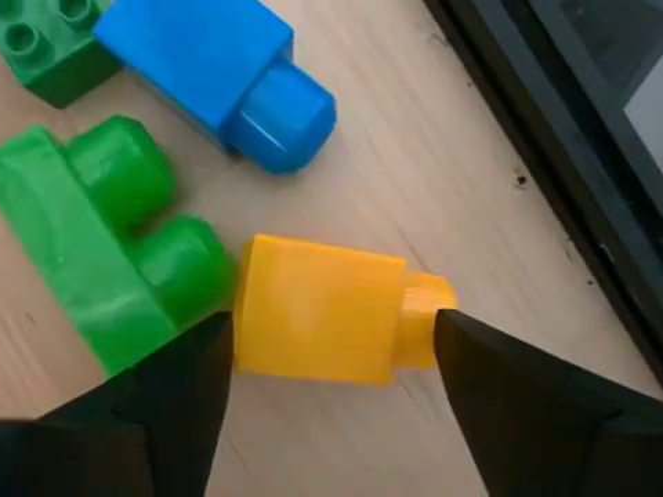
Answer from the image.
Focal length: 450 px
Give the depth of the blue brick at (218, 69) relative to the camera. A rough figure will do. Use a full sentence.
The depth of the blue brick at (218, 69) is 0.10 metres.
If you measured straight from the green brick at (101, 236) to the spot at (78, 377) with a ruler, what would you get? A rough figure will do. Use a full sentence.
As the crow flies, the green brick at (101, 236) to the spot at (78, 377) is 0.05 metres.
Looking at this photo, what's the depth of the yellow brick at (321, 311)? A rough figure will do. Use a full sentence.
The camera is separated from the yellow brick at (321, 311) by 0.10 metres.
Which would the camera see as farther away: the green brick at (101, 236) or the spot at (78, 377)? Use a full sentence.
Seen from the camera, of the green brick at (101, 236) and the spot at (78, 377) the further one is the spot at (78, 377).
